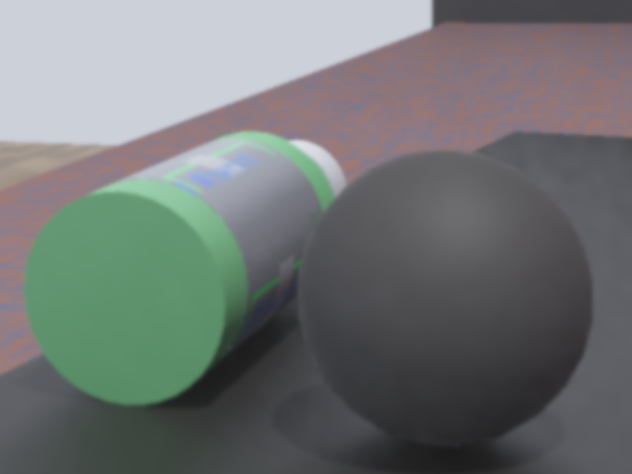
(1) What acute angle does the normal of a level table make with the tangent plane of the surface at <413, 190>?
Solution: 55 degrees
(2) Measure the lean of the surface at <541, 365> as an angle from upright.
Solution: 14 degrees
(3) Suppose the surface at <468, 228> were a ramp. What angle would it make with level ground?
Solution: 50 degrees
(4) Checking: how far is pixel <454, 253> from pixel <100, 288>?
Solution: 8.5 centimeters
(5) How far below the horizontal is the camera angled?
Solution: 12 degrees
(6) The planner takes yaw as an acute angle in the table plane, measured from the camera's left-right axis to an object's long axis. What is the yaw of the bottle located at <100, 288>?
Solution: 74 degrees
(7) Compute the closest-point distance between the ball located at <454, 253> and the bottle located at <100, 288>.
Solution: 1.7 centimeters
